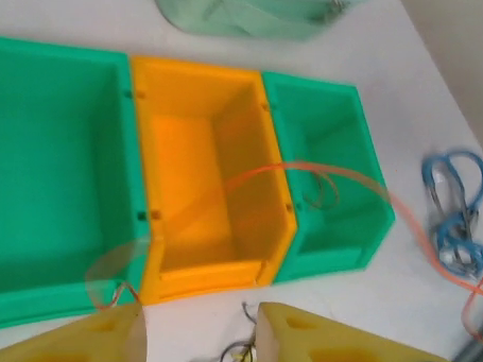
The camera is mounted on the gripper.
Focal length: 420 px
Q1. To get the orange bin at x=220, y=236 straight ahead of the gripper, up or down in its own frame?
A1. down

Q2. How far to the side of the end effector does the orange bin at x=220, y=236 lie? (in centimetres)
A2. 2.1 centimetres right

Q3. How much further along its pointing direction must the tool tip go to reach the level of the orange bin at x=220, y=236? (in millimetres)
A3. approximately 247 millimetres

